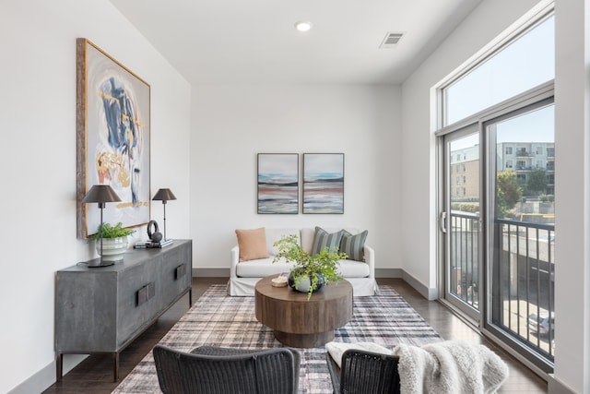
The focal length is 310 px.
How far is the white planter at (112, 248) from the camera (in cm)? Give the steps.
Edge pixels: (96, 247), (128, 247)
Physical size: about 24.9 cm
Size in pixels = 128 - 96 = 32 px
Distance from the camera = focal length * physical size / size in pixels = 310 * 24.9 / 32 = 241.2 cm
